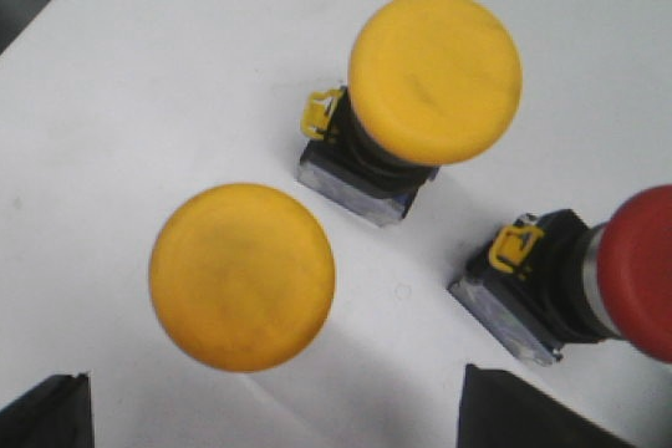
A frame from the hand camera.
need width of the yellow button seen at (242, 266)
I need it in centimetres. A rough figure will do.
Answer: Around 4 cm across.
At what distance from the camera does the red button seen at (635, 254) appear (centimetres)? A rough figure will do.
Answer: Approximately 13 cm.
Estimate the distance that separates the yellow button seen at (242, 266) and the red button seen at (635, 254). I need it in centimetres. A rough figure will do.
Answer: It comes to 8 cm.
I want to know how far the yellow button seen at (242, 266) is from the camera. I need it in centimetres. A rough figure will do.
Answer: I'd estimate 12 cm.
